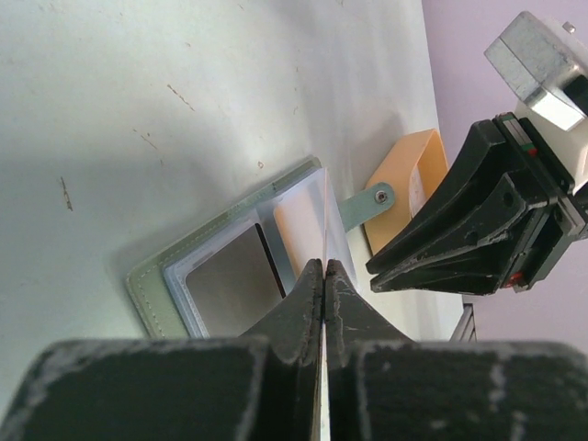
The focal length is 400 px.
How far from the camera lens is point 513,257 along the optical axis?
21.4 cm

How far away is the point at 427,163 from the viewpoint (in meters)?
0.393

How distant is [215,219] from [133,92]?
6.1 cm

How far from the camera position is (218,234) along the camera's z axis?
0.567 feet

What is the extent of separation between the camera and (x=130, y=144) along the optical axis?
15.2 cm

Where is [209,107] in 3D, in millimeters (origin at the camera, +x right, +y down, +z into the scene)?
(-39, -53, 190)

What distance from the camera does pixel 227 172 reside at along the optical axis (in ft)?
0.638

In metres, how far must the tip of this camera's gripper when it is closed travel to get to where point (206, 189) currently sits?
0.068

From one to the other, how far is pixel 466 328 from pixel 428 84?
1.361ft

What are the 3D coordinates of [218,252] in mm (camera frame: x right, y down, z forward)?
(-31, 13, 168)

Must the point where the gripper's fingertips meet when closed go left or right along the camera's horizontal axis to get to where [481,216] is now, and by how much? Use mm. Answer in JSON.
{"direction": "right", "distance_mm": 90}

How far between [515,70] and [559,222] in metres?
0.079

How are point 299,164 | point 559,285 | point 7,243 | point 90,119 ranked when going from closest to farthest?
point 7,243 → point 90,119 → point 299,164 → point 559,285

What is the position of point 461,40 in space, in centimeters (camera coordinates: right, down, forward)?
(29.4, -31.6, 66.6)

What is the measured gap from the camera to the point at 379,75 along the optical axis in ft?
1.349

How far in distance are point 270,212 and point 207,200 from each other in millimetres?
34

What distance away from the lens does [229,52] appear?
205 mm

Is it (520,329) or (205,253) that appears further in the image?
(520,329)

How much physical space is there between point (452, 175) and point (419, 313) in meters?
0.257

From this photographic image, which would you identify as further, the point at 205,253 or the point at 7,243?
the point at 205,253

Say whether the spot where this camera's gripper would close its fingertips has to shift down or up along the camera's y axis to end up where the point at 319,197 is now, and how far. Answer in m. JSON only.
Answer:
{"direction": "up", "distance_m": 0.032}

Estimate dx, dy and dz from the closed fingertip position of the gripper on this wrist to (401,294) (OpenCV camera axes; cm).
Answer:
(9.7, 5.7, 24.4)

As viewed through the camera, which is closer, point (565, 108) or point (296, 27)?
point (565, 108)

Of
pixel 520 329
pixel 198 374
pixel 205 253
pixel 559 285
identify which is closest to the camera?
pixel 198 374

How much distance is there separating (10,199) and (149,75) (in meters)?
0.072

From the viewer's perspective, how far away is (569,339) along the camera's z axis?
2.100 ft

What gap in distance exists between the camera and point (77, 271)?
0.130 m
